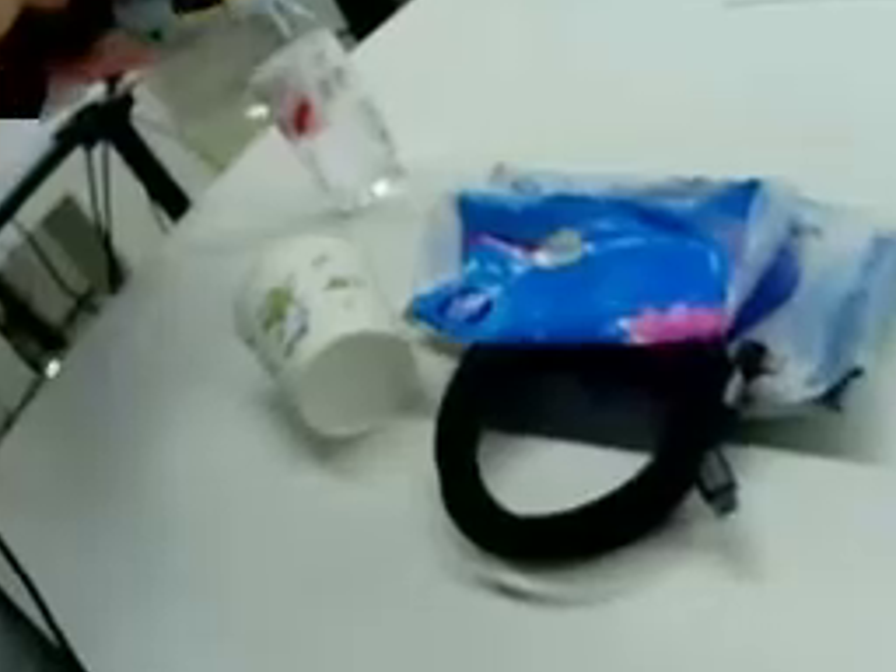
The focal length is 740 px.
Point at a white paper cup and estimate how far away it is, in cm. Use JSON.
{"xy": [316, 323], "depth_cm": 29.8}
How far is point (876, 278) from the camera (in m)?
0.241
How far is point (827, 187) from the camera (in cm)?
31.5
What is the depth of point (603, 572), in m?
0.235
